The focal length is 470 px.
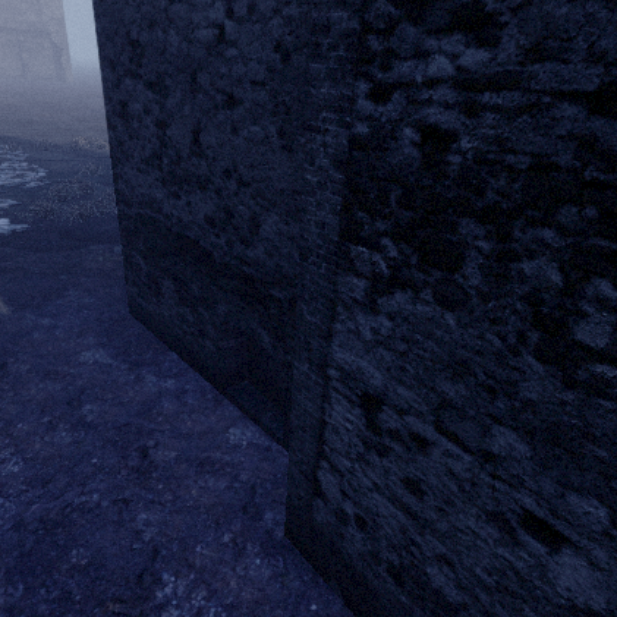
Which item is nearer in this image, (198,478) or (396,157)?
(396,157)

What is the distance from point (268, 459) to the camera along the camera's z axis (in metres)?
6.35

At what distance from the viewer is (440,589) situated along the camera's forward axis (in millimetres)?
3509

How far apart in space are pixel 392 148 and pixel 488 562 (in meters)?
2.75

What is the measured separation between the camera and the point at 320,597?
473 centimetres

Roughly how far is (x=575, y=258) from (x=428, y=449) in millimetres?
1680

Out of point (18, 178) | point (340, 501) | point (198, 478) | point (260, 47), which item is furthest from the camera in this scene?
point (18, 178)

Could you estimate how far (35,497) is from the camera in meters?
5.68

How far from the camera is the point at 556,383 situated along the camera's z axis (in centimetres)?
238

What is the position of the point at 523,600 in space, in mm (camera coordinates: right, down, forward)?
(1366, 1836, 2913)

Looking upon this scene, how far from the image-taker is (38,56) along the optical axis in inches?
2878

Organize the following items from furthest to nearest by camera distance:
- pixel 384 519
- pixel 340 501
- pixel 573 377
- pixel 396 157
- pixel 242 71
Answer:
pixel 242 71, pixel 340 501, pixel 384 519, pixel 396 157, pixel 573 377

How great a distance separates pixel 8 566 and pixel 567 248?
5805 mm

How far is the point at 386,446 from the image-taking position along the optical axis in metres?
3.58

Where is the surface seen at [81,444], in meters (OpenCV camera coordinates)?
(-2.98, 1.80, 6.45)

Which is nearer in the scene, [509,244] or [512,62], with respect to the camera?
[512,62]

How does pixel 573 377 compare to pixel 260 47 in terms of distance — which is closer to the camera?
pixel 573 377

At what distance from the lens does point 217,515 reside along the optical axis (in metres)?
5.55

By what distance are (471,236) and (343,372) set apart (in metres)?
1.64

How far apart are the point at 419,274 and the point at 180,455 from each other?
15.4 ft

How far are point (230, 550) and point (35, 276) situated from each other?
8638 millimetres

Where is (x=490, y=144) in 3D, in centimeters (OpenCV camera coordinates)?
(94, -84, 234)

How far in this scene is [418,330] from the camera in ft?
9.95
